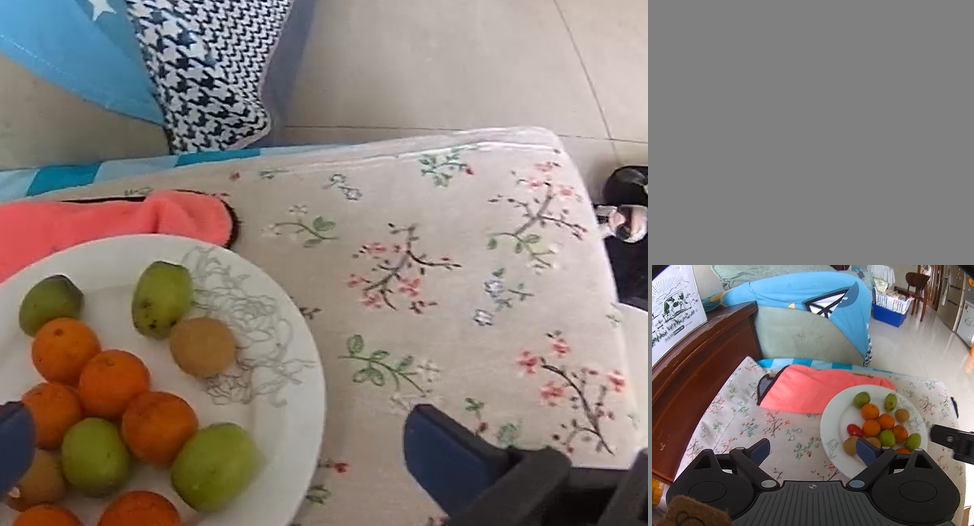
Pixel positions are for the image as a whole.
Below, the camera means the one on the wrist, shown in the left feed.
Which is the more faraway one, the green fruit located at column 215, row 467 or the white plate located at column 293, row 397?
white plate
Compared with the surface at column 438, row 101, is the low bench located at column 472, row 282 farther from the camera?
no
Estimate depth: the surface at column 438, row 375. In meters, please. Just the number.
0.269
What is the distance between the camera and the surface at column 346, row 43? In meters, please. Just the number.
1.085
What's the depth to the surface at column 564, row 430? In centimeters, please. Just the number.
24.5
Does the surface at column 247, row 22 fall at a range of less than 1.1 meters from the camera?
yes
